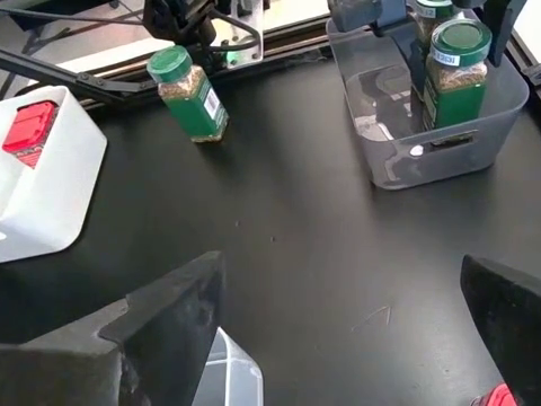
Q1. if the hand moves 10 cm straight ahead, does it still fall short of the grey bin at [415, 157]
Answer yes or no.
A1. yes

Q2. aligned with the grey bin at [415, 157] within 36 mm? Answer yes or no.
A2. no

